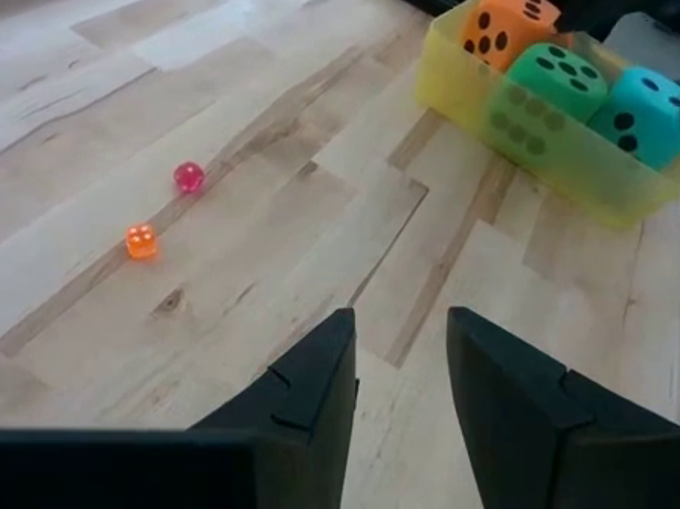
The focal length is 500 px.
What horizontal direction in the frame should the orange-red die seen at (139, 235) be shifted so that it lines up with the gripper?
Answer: right
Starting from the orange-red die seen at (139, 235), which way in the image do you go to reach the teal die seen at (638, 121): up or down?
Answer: up
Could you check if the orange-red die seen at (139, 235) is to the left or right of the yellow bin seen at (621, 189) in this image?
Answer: left
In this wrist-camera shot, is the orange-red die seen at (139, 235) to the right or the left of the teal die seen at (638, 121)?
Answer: left
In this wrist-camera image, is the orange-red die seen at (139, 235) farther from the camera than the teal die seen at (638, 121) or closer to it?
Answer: closer
